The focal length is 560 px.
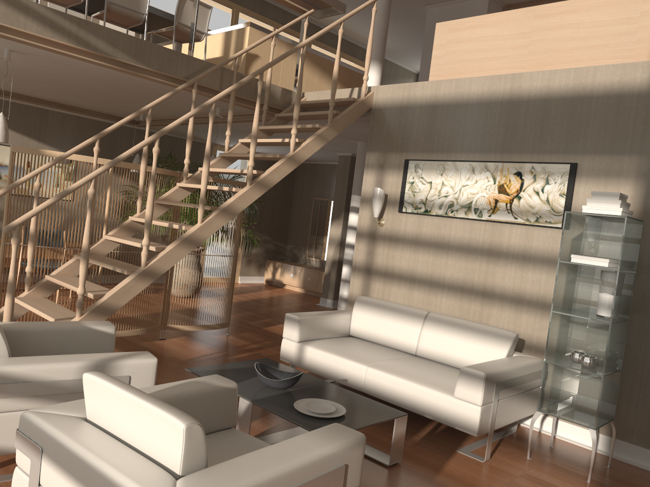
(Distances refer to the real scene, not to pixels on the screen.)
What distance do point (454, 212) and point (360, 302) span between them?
1105mm

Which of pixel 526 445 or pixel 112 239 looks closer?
pixel 526 445

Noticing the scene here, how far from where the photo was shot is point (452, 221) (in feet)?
15.7

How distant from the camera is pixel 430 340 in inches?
170

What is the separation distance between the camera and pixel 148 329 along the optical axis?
5.26 m

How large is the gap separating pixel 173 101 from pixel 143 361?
14.1 feet

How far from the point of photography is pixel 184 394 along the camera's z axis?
2.34m

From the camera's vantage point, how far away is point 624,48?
4.12 meters

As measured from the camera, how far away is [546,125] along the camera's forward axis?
428cm

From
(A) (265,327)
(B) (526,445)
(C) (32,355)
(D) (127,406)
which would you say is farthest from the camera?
(A) (265,327)

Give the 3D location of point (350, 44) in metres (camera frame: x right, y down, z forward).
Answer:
(0.53, -4.14, 11.71)

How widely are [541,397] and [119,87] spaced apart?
501cm

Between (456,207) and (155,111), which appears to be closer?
(456,207)

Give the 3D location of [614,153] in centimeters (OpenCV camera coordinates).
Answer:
(203, -63, 394)

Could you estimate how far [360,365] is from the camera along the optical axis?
3981mm

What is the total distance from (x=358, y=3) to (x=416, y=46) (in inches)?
90.8

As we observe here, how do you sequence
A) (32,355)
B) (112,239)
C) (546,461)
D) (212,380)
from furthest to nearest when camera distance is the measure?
1. (112,239)
2. (546,461)
3. (32,355)
4. (212,380)

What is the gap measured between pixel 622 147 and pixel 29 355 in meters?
3.99

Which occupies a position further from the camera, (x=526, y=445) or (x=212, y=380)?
(x=526, y=445)

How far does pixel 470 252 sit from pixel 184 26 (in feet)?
12.4

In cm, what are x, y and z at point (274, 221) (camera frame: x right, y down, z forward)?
(-97, -42, 1077)

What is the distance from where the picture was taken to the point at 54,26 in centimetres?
430

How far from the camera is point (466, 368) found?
3415mm
